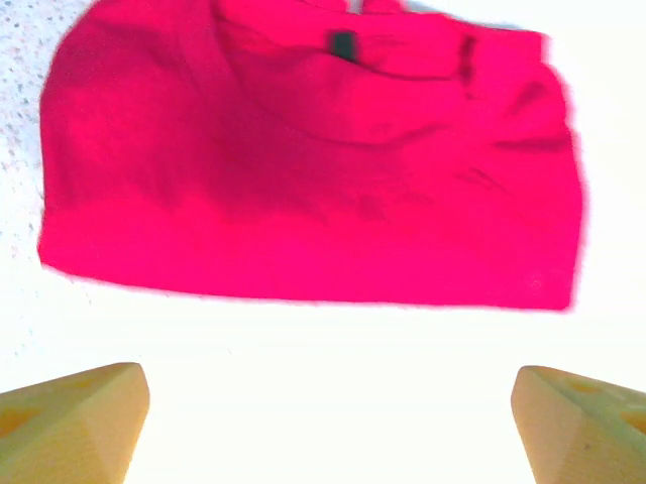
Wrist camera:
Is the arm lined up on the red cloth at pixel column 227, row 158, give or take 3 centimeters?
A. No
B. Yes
A
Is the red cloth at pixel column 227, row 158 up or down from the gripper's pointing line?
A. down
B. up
B
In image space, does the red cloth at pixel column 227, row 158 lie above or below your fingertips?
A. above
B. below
A
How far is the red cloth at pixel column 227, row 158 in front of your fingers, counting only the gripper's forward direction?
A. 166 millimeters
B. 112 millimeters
B
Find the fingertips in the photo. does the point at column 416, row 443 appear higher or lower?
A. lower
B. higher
A
